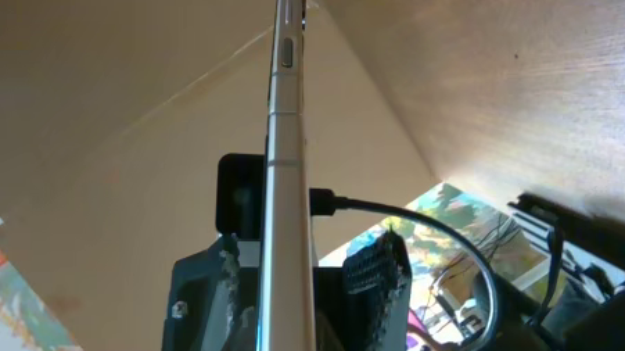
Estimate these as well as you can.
Depth of pixel (431, 39) minus depth of pixel (561, 135)? I need it in centimeters. Tell me briefly. The depth offset of pixel (431, 39) relative to pixel (561, 135) is 10.6cm.
Depth reading at pixel (83, 226)? I need it in centimeters. Tell me briefly. Looking through the camera, pixel (83, 226) is about 83.7cm away.
What is the Euclidean distance between pixel (83, 226) and pixel (613, 276)? I need it in centimeters. Tell me briefly. Going straight from pixel (83, 226) to pixel (613, 276) covers 82.4cm.
camera to pixel (563, 298) longer than camera to pixel (311, 47)? no
please estimate depth for pixel (613, 276)
I need it in centimeters. Tell me briefly. Along the camera's viewing axis, pixel (613, 276) is 34.0cm out.
Work out how far pixel (361, 50) is from the camera's viewpoint. I need it in centimeters. Tell me briefly. From the viewpoint of this photo, pixel (361, 50) is 73.3cm away.
If you stretched a string from pixel (563, 298) straight to pixel (561, 135), how long would it be? I need it in centimeters. Use a full sentence. In the real scene, pixel (563, 298) and pixel (561, 135) are separated by 14.5cm, point to point.
